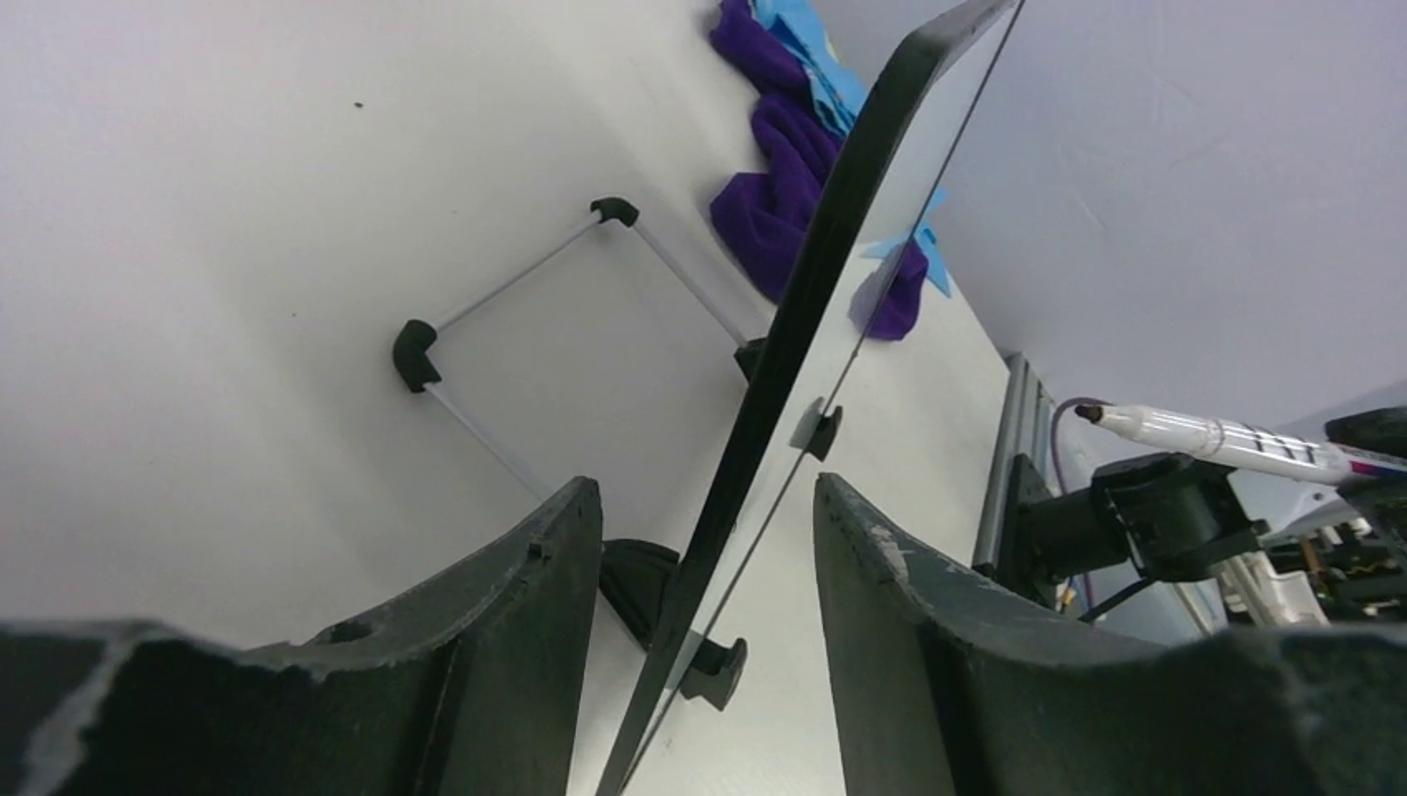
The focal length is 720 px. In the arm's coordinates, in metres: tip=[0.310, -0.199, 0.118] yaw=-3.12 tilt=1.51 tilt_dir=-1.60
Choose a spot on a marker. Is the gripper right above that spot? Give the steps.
Marker: pixel (1228, 443)
Going straight down, the gripper lands at: (457, 618)
Offset right in the image ~ 0.083 m
Offset up in the image ~ 0.010 m
Image right, in the arm's axes = (cos(yaw), sin(yaw)) = (cos(-3.12), sin(-3.12)) = (-1.000, -0.022)
Image up, in the arm's axes = (-sin(yaw), cos(yaw)) = (0.022, -1.000)
Move = offset right * image right + offset up * image up = 0.083 * (-1.000, -0.022) + 0.010 * (0.022, -1.000) = (-0.083, -0.012) m
Target = tip + move = (0.310, -0.199) + (-0.083, -0.012) = (0.227, -0.211) m
Length of the move = sqrt((-0.083)**2 + (-0.012)**2) = 0.084 m
Lined up (within 0.02 m)? 0.084 >= 0.02, so no
